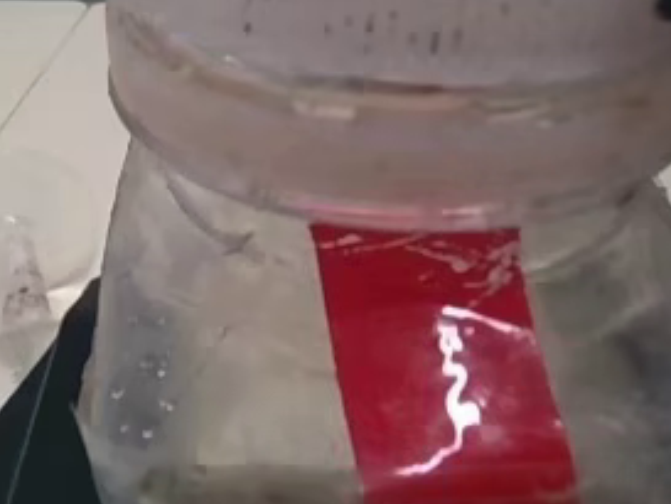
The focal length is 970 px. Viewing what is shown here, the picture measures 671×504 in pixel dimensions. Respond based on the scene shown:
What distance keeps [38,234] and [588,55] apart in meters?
0.376

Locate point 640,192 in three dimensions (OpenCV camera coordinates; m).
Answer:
(0.020, -0.004, 0.064)

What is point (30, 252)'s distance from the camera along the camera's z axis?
35.4 cm

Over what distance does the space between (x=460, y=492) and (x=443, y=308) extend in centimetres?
1.1

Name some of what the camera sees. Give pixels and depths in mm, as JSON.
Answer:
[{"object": "red label strip", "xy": [443, 458], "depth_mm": 58}]

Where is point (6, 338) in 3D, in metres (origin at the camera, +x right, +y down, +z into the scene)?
(-0.111, 0.029, 0.321)

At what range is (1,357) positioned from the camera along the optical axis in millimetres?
315

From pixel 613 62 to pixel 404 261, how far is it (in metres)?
0.017

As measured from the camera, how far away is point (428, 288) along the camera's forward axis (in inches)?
2.37

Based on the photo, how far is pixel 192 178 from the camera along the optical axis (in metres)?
0.060

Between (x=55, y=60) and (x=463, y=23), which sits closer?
(x=463, y=23)

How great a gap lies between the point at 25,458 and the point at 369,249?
0.027 m

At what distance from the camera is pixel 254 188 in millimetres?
58

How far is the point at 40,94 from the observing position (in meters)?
0.500

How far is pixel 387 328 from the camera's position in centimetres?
6.0

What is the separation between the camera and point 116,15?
60 millimetres
